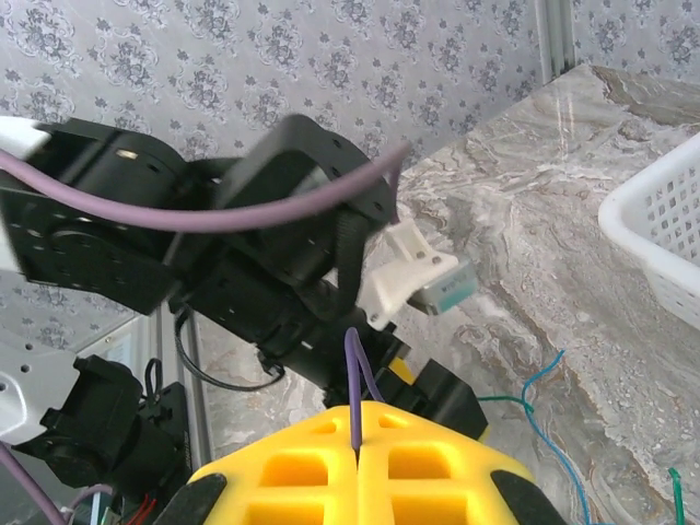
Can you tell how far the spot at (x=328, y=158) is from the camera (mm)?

Looks like 189 millimeters.

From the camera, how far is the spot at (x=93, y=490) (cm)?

Maybe 44.7 centimeters.

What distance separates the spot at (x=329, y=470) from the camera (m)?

That's 0.067 meters.

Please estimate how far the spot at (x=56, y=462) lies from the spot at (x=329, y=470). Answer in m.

Approximately 0.363 meters.

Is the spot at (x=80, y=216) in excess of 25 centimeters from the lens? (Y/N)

N

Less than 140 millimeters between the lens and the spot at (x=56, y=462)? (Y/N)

N

